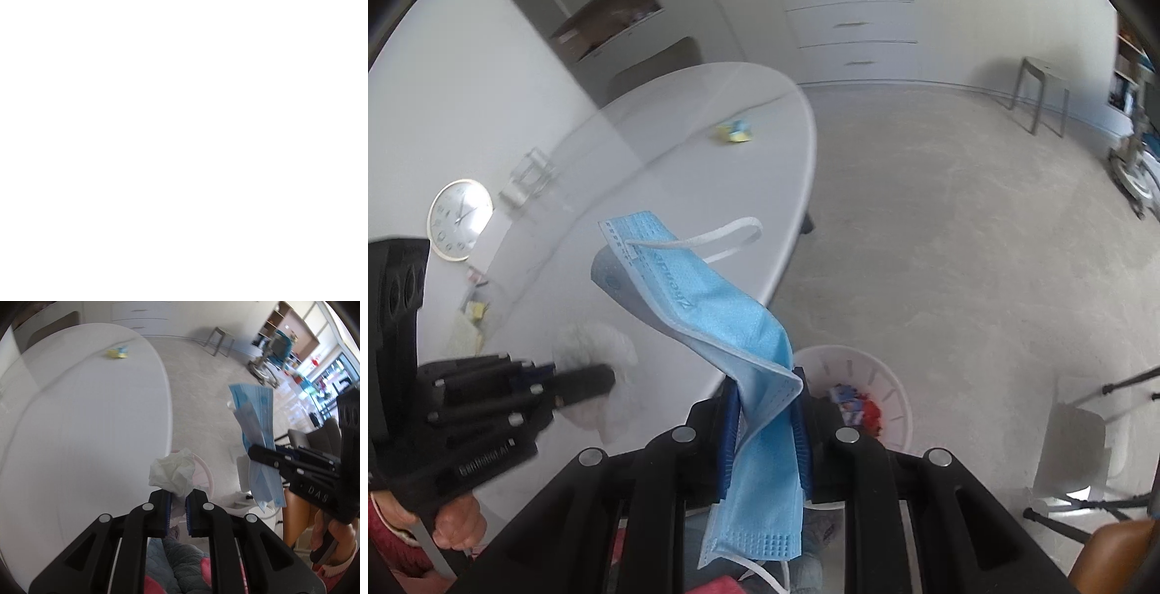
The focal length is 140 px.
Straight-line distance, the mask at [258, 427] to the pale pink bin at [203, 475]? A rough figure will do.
41 cm
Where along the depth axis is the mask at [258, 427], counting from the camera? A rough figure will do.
13 cm
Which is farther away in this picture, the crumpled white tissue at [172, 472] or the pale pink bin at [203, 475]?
the pale pink bin
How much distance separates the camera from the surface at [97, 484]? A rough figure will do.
20 cm
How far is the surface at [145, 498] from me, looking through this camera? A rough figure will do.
21 cm
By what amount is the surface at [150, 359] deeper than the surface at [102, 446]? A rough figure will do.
10 cm
